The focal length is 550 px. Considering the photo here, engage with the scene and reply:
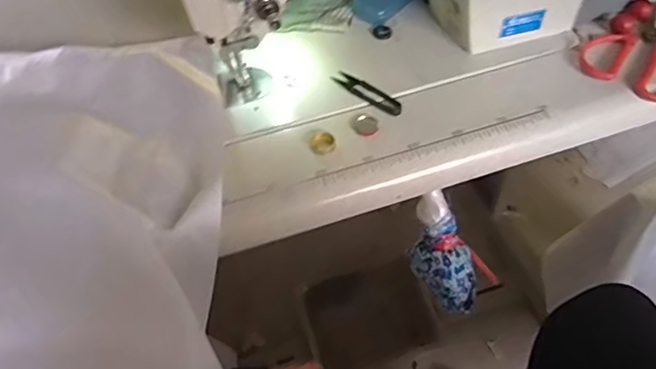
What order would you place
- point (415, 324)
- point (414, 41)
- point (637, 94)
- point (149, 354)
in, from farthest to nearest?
1. point (415, 324)
2. point (414, 41)
3. point (637, 94)
4. point (149, 354)

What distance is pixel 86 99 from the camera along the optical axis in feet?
2.106

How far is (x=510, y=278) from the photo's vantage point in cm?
129.1

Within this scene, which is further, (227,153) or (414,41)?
(414,41)

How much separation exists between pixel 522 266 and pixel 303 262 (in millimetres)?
509

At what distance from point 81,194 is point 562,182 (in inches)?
52.62

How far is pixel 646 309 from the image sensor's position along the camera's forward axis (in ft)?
2.153

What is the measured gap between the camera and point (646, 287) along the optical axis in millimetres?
790

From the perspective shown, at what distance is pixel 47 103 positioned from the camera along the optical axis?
64.0 centimetres

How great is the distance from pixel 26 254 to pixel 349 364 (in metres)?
0.839

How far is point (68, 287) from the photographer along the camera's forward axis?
1.633 ft

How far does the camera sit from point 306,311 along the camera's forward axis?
1223mm

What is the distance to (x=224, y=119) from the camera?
612mm

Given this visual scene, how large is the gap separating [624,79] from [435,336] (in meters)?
0.761

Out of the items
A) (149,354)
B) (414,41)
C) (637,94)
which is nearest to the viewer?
(149,354)

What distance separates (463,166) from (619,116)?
19.3 centimetres

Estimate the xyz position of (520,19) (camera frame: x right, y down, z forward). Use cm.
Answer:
(23.3, -20.1, 65.3)

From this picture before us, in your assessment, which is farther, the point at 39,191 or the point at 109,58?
the point at 109,58

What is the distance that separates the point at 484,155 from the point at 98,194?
0.393m

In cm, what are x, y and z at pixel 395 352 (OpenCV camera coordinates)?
(14.6, 36.0, 122.3)

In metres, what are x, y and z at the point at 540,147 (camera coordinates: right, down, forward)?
(0.234, -0.042, 0.603)

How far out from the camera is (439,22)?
70.2 cm
